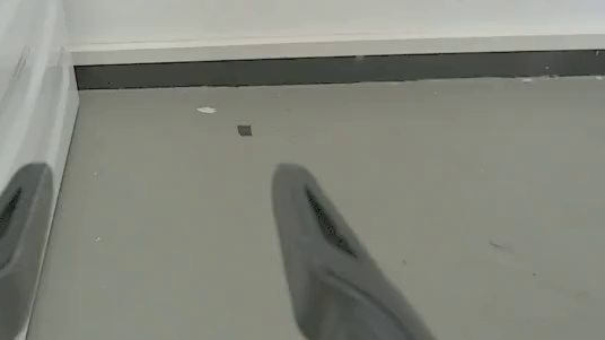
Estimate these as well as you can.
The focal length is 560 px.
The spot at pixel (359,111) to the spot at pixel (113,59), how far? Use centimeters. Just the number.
33.2

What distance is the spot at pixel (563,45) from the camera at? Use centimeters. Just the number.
82.7

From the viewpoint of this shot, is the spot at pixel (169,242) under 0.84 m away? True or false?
true

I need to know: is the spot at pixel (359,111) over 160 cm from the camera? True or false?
false

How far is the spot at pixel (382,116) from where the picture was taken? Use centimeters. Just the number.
76.2

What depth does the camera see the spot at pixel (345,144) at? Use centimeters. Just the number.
71.8

